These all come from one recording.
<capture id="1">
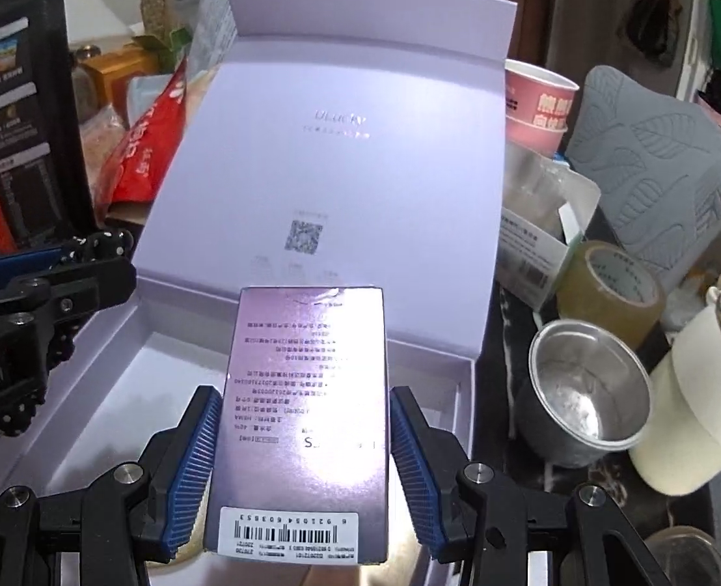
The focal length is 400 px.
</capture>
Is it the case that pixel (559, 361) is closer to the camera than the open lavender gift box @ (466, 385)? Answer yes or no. no
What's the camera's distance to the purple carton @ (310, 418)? 4.4 in
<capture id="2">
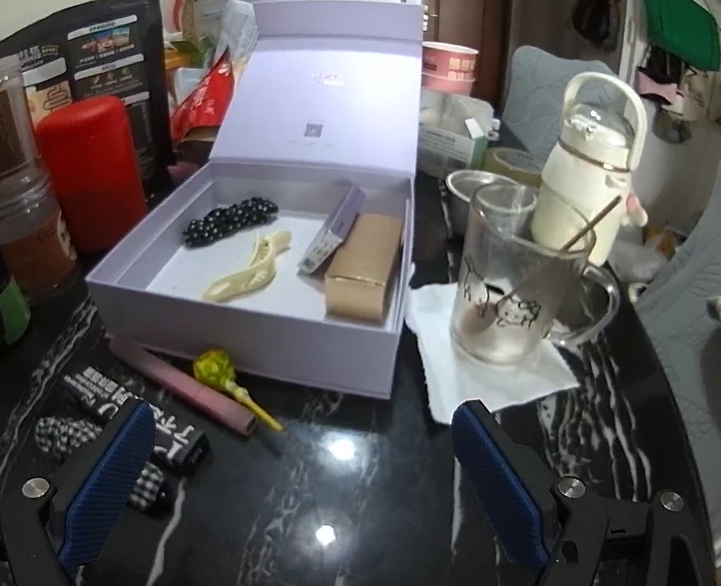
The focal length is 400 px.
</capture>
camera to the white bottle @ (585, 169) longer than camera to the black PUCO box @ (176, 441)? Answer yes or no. yes
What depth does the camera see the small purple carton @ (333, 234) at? 12.2 in
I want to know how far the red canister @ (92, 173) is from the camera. 11.9 in
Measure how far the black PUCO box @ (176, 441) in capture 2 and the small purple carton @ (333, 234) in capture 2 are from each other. 7.5 in
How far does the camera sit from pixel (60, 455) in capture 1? 6.9 in
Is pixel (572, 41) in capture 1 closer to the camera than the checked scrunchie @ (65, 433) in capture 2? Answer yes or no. no
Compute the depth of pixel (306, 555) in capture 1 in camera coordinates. 3.5 in
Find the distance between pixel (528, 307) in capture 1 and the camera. 13.1 in
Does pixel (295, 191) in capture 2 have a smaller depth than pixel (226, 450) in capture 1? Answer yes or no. no
